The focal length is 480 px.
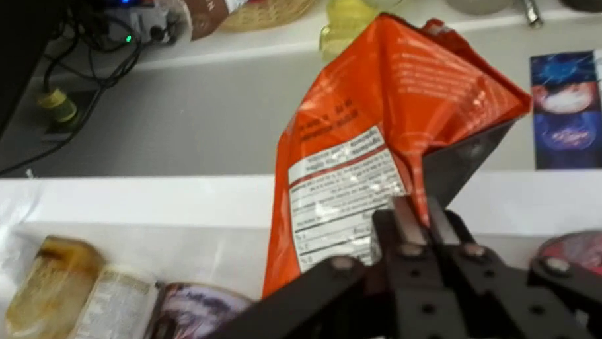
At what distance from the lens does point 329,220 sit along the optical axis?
0.552 feet

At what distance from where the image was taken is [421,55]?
164 mm

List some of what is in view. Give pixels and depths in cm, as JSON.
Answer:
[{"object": "packet", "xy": [341, 157], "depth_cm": 17.2}]

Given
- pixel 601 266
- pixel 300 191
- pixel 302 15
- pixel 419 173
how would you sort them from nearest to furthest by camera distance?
1. pixel 419 173
2. pixel 300 191
3. pixel 601 266
4. pixel 302 15

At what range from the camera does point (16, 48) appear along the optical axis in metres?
0.560

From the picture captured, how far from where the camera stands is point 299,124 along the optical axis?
0.182 meters

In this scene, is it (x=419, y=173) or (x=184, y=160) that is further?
(x=184, y=160)

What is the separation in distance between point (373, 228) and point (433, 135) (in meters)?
0.036

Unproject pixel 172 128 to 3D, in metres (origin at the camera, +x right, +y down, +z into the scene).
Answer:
(-0.191, -0.061, 0.734)

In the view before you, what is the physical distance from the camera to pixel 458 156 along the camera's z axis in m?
0.163

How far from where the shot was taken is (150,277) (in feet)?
1.407

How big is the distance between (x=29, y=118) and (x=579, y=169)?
0.851 meters

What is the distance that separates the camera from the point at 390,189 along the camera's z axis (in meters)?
0.162

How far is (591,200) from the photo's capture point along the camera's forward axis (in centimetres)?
25.2

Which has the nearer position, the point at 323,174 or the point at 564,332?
the point at 564,332

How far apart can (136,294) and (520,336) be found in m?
0.380

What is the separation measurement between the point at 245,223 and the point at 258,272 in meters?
0.071

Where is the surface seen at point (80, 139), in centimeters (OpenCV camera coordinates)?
(-35.4, -4.7, 79.9)
